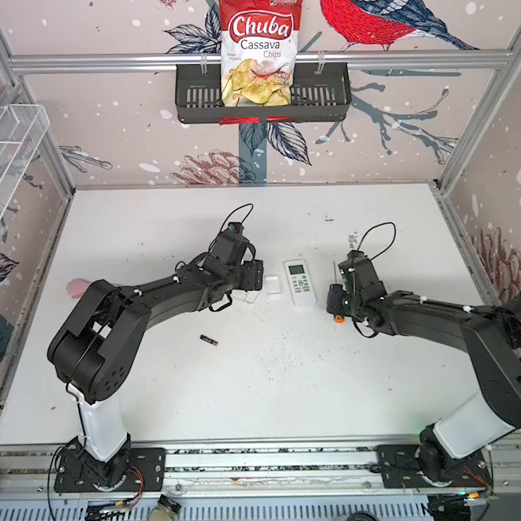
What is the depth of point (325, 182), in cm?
126.2
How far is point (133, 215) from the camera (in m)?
1.192
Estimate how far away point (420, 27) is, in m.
0.919
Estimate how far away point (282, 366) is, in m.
0.876
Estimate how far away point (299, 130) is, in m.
1.145
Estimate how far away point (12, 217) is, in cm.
99.7
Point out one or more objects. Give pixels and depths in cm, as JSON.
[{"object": "aluminium mounting rail", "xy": [278, 469], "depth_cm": 75.8}, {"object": "red cassava chips bag", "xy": [259, 30], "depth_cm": 84.2}]
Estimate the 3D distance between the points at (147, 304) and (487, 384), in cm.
44.2
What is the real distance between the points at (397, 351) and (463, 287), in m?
0.284
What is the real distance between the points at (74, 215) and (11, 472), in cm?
66.9
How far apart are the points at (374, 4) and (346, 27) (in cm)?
7.3
